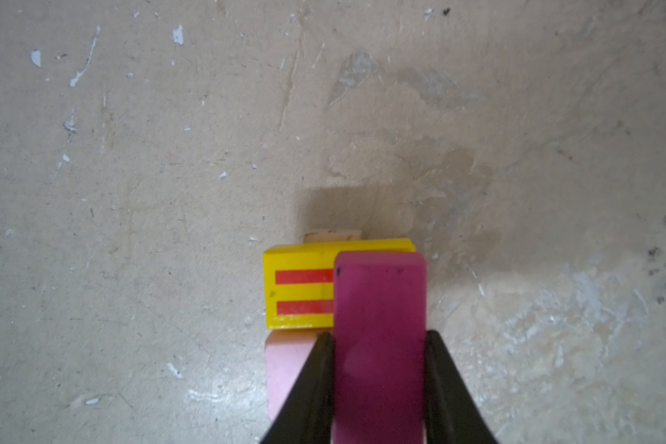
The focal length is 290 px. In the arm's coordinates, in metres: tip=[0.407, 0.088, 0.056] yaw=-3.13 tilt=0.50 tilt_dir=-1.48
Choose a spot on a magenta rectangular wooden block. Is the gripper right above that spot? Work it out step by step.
Magenta rectangular wooden block: pixel (379, 286)
Spot straight below the gripper: (370, 350)
Gap right in the picture ≈ 0.003 m
Gap up in the picture ≈ 0.022 m
Picture right, in the arm's axes = (cos(yaw), sin(yaw)) = (cos(-3.13), sin(-3.13)) = (-1.000, -0.012)
Picture up, in the arm's axes = (-sin(yaw), cos(yaw)) = (0.012, -1.000)
Move = gap right × picture right + gap up × picture up = 0.003 × (-1.000, -0.012) + 0.022 × (0.012, -1.000) = (-0.003, -0.022) m
Target = tip + move = (0.407, 0.088) + (-0.003, -0.022) = (0.404, 0.066) m
Distance to move = √((-0.003)² + (-0.022)²) = 0.022 m
Lined up (within 0.02 m)? 0.022 ≥ 0.02, so no
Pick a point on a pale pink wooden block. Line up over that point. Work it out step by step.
Pale pink wooden block: pixel (285, 370)
Spot straight below the gripper: (370, 350)
Gap right in the picture ≈ -0.033 m
Gap up in the picture ≈ -0.014 m
Picture right, in the arm's axes = (cos(yaw), sin(yaw)) = (cos(-3.13), sin(-3.13)) = (-1.000, -0.012)
Picture up, in the arm's axes = (-sin(yaw), cos(yaw)) = (0.012, -1.000)
Move = gap right × picture right + gap up × picture up = -0.033 × (-1.000, -0.012) + (-0.014) × (0.012, -1.000) = (0.033, 0.014) m
Target = tip + move = (0.407, 0.088) + (0.033, 0.014) = (0.440, 0.102) m
Distance to move = √(0.033² + 0.014²) = 0.036 m
Lined up already (within 0.02 m)? 0.036 ≥ 0.02, so no
